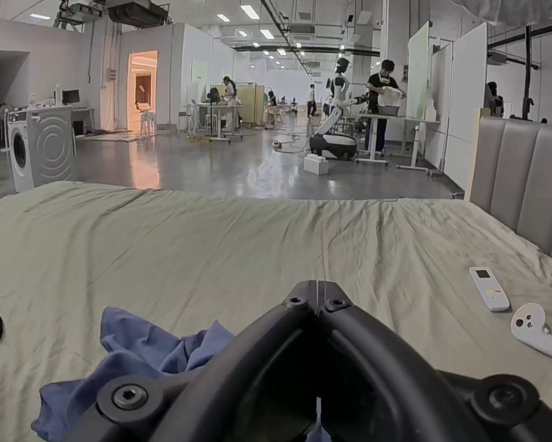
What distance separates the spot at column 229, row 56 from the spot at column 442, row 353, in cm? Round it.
Roughly 810 centimeters.
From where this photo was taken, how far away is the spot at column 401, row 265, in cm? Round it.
Around 58 centimeters.
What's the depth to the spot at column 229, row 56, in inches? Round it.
Estimated at 263 inches.
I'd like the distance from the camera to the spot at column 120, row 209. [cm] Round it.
I'd estimate 86 centimeters.
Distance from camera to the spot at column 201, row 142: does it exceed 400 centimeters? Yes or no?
yes
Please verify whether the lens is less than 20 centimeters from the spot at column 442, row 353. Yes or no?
no
